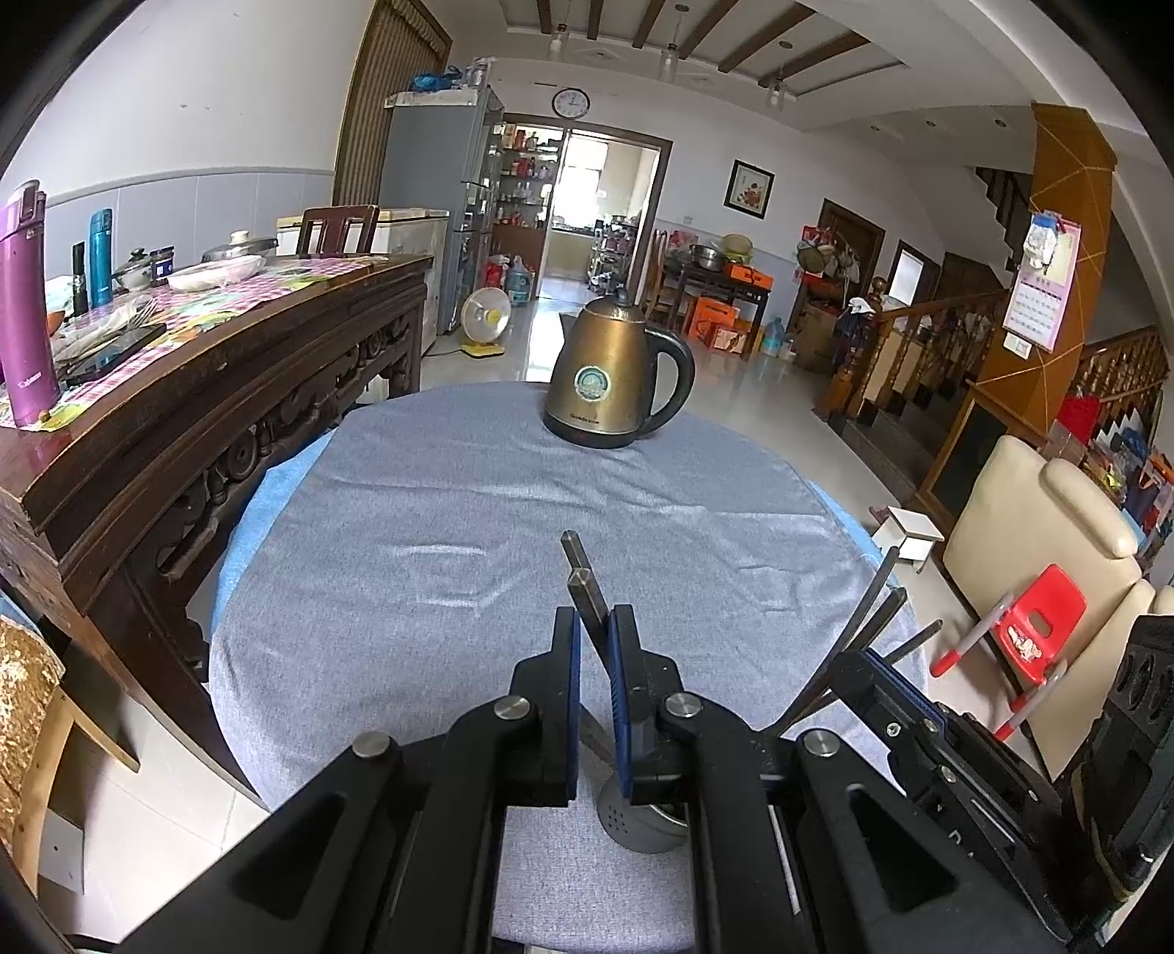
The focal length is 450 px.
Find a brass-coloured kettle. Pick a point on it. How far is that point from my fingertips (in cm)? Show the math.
Where the fingertips would meet: pixel (585, 621), depth ~ 13.1 cm
Brass-coloured kettle: pixel (617, 382), depth ~ 63.2 cm
Ahead = object depth - fingertip depth = 63.2 - 13.1 = 50.1 cm
Right of the fingertips ~ 4.5 cm
Down from the fingertips ~ -20.9 cm
Distance = sqrt(ahead**2 + right**2 + down**2) = sqrt(50.1**2 + 4.5**2 + (-20.9)**2) = 54.5 cm
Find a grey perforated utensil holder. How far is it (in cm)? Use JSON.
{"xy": [635, 823], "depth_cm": 21.5}
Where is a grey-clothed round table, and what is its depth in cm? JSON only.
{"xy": [478, 514], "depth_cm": 50.1}
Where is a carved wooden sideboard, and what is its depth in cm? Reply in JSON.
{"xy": [221, 368], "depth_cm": 32.1}
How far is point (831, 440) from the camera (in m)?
2.797
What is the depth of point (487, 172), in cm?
285.8
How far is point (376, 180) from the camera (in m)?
2.140
